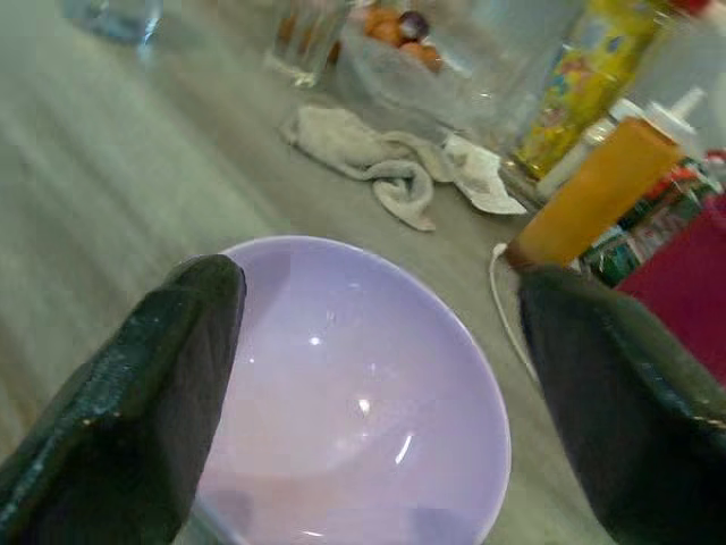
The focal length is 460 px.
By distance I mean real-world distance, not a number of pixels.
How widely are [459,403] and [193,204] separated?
0.656ft

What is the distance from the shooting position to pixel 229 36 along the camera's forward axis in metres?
0.48

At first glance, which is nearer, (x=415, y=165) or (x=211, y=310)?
(x=211, y=310)

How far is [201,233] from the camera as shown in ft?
0.91

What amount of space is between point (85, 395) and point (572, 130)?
1.895 feet

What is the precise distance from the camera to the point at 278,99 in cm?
43.7

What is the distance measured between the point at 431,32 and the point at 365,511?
572mm

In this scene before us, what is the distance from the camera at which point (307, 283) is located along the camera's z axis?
22.7cm

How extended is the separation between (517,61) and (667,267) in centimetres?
40.2

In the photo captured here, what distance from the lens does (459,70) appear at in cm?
59.3

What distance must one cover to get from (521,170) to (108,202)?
0.47 m

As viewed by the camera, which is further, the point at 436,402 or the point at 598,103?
the point at 598,103

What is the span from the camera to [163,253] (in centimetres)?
25.5

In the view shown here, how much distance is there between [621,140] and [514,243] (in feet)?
0.39

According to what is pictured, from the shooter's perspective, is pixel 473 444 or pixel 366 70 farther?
pixel 366 70

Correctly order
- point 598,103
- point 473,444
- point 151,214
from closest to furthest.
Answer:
1. point 473,444
2. point 151,214
3. point 598,103

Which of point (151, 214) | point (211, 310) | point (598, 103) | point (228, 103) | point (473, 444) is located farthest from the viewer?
point (598, 103)

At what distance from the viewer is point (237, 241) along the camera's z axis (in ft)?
0.94

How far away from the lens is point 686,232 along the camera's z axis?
291mm

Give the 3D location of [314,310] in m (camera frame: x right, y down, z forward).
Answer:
(-0.023, 0.022, 0.231)

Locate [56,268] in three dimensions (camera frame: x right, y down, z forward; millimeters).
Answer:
(-147, 1, 221)

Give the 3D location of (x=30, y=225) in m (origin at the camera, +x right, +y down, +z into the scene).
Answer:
(-0.167, -0.020, 0.232)

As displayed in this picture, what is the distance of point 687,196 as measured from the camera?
406 mm
